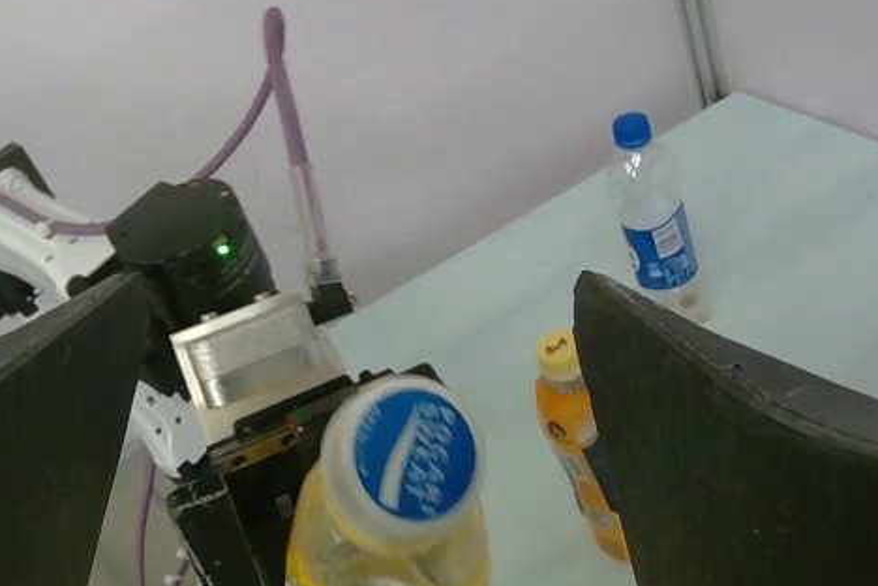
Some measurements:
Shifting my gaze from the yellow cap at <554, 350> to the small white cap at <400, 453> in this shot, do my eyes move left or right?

Left

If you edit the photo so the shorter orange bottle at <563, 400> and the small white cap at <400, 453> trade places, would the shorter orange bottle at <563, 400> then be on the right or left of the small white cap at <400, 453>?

Left

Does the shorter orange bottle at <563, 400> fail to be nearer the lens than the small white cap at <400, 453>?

Yes

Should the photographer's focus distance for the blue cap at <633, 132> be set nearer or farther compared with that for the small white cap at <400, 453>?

Farther

